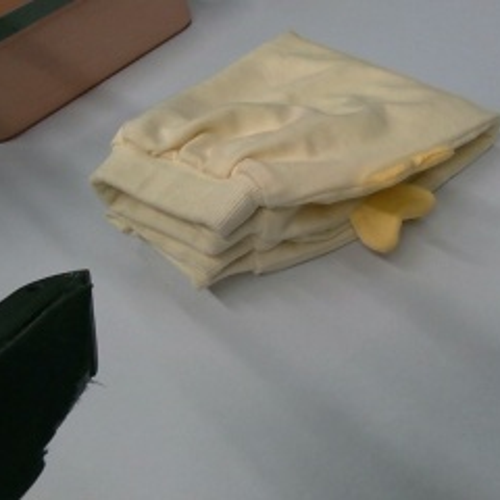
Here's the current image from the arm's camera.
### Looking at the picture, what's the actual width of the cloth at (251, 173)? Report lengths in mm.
Around 184 millimetres, I'd say.

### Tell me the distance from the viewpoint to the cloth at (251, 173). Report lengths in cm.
I'd estimate 20.1 centimetres.

